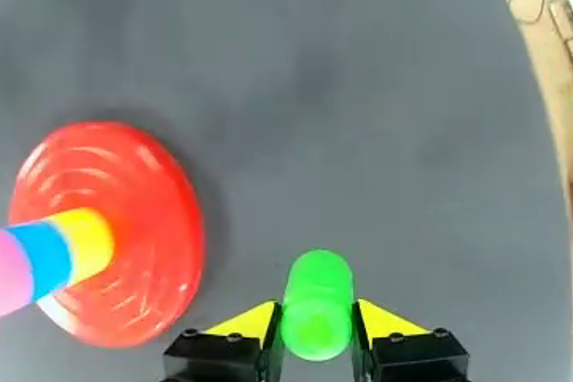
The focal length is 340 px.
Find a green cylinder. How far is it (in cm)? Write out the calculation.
Location: (320, 280)
Edges: (283, 303), (351, 307)
Span in the image = √((351 − 283)² + (307 − 303)²) = 68 px
Real span ≈ 2.3 cm
Distance from the camera = focal length × real span / span in the image = 340 × 2.3 / 68 = 11.5 cm
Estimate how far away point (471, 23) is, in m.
0.250
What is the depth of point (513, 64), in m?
0.257
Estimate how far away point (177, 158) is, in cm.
22.6
